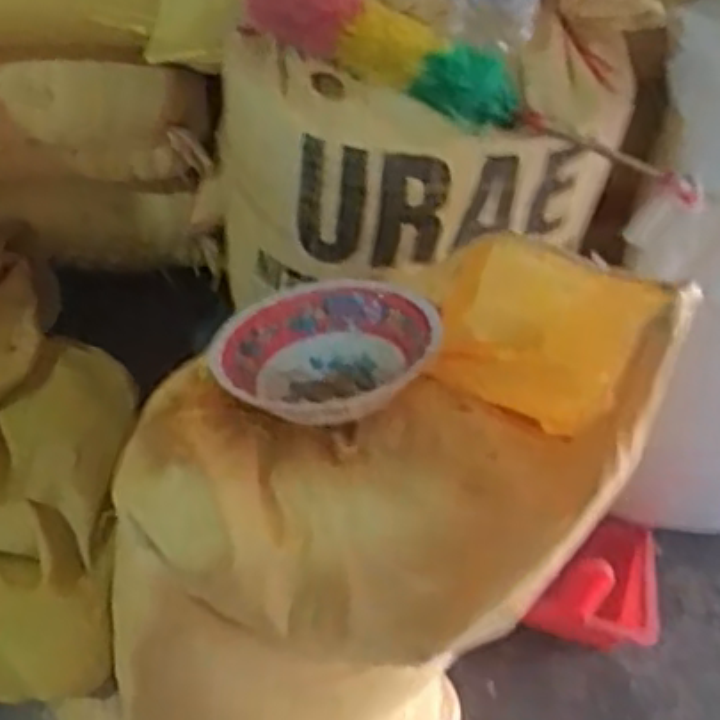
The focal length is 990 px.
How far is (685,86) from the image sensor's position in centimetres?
103.1

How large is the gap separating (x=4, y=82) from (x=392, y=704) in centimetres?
83.9

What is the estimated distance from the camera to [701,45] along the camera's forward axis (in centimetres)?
100.8

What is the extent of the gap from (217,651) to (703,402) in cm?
60.2

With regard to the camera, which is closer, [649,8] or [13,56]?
[649,8]

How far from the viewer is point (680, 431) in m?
1.194

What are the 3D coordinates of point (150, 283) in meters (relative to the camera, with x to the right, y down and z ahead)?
(-0.339, -0.123, 1.565)

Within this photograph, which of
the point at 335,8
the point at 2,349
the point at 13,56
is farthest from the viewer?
the point at 2,349

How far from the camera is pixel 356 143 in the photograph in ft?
2.994

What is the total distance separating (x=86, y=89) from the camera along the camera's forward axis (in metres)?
1.204

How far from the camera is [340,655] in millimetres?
905

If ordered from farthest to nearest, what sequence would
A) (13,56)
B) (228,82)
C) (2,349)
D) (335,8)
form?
1. (2,349)
2. (13,56)
3. (228,82)
4. (335,8)

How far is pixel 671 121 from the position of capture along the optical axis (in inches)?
41.69

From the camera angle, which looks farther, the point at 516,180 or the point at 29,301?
the point at 29,301

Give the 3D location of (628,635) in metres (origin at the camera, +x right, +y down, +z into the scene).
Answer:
(0.338, 0.346, 1.321)

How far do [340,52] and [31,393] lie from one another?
0.646m

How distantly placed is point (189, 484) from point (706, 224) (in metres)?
0.620

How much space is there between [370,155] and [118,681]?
28.25 inches

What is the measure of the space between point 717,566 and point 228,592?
901mm

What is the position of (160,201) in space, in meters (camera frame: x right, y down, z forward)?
(-0.288, -0.229, 1.394)

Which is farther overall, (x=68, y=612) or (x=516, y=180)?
(x=68, y=612)

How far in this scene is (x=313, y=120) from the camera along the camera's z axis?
3.044ft

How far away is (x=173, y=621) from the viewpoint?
951 mm
